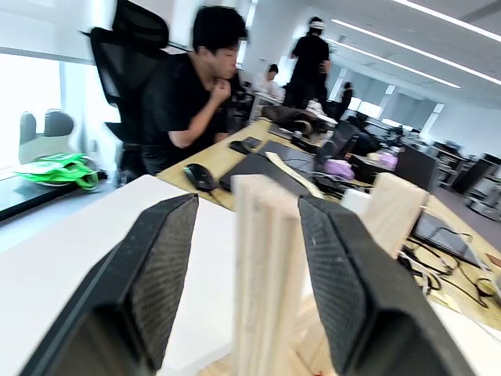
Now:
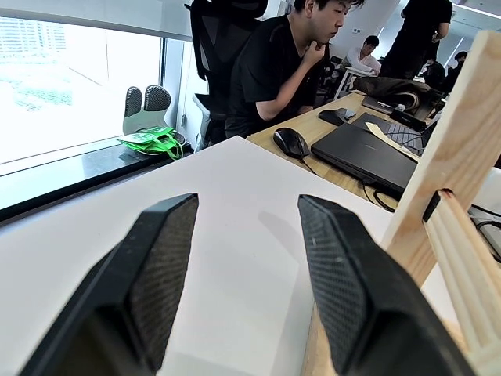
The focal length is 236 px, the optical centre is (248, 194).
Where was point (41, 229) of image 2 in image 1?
out of view
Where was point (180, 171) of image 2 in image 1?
[82, 222]
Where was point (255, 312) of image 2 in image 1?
hidden
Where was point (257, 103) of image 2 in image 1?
[171, 133]
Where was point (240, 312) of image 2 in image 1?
hidden
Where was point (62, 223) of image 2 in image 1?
out of view
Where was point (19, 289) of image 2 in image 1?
out of view
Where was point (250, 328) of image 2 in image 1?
hidden
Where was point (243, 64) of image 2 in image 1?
[152, 96]
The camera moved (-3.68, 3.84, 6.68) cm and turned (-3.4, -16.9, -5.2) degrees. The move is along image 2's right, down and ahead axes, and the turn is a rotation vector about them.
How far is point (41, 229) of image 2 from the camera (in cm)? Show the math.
In image 1: out of view, so can't triangulate
Depth: about 23.4 cm
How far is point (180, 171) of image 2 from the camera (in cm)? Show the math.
In image 1: (82, 222)
Lens distortion: small
Corrected for the turn = (82, 222) rotated by (3.4, 16.9, 5.2) degrees = (170, 195)
Shift in y = 195 - 171 = 24 px
Pixels from centre = 195 - 194 = 1 px
Depth = (focal length * move down - pixels from centre * move ahead) / shift = (236 * 3.84 - 1 * 6.68) / 24 = (906.24 - 6.68) / 24 = 899.56 / 24 = 37.5 cm
